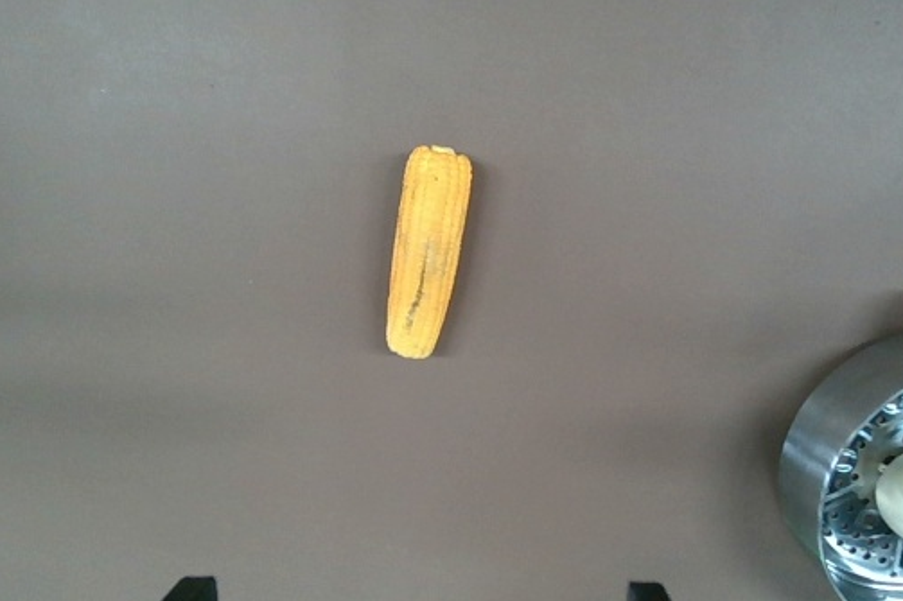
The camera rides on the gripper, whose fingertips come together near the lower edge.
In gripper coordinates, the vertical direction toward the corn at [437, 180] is up.
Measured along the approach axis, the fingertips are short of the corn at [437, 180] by 33.4 centimetres.
